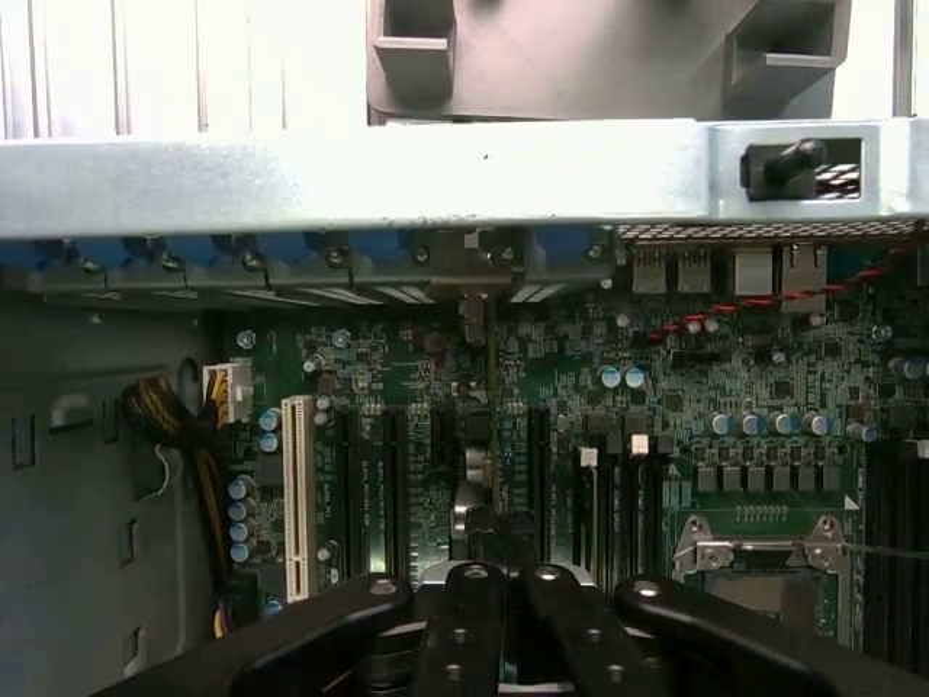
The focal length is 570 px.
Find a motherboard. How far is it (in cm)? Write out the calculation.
Position in the image: (614, 431)
Endpoints: (232, 462), (879, 466)
Size in pixels = sqrt((879 - 232)^2 + (466 - 462)^2) = 647 px
Real size ≈ 27.7 cm
Distance from the camera = focal length * real size / size in pixels = 570 * 27.7 / 647 = 24.4 cm
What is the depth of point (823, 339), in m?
0.240
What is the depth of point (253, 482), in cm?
24.9
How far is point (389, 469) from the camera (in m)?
0.245
